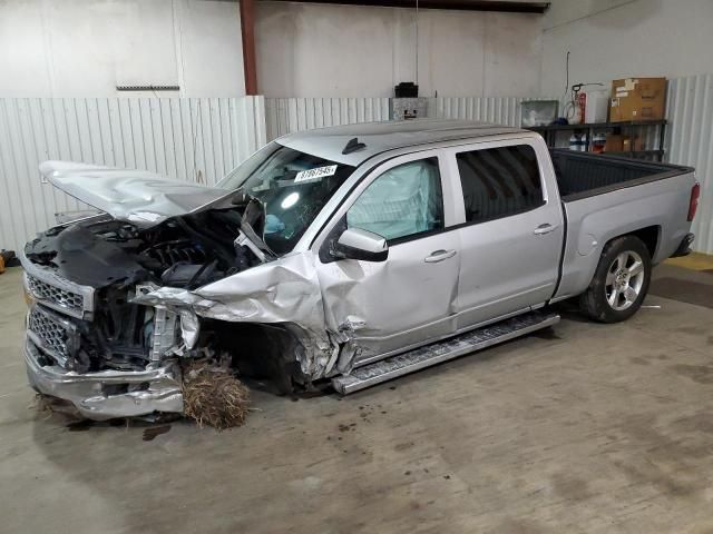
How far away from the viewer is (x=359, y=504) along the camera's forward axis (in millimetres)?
2875

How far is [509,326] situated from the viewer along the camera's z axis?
184 inches

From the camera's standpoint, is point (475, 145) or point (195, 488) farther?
point (475, 145)

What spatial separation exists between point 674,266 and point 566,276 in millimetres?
3484

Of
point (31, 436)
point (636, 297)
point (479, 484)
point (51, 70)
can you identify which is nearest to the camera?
point (479, 484)

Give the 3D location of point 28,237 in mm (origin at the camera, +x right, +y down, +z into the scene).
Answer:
(-4592, -413, 8039)

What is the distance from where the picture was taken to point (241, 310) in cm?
327

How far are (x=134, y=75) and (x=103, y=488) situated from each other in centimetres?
687

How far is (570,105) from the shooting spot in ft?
31.0

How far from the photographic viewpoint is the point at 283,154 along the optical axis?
175 inches

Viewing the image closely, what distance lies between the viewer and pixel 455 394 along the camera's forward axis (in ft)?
13.1

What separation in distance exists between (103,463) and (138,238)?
1423mm

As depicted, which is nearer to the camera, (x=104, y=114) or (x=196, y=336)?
(x=196, y=336)

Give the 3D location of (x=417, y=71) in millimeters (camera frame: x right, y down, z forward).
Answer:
(1074, -3457, 10156)

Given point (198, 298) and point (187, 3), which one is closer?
point (198, 298)

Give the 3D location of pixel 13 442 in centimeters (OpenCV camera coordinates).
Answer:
(-209, 107, 351)

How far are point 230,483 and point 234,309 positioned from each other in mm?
932

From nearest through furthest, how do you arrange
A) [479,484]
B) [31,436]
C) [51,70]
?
[479,484] → [31,436] → [51,70]

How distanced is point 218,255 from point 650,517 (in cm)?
267

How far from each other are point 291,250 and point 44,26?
6.56 meters

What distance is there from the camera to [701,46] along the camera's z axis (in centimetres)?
761

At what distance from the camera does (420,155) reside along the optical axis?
389 cm

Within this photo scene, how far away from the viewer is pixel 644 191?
195 inches
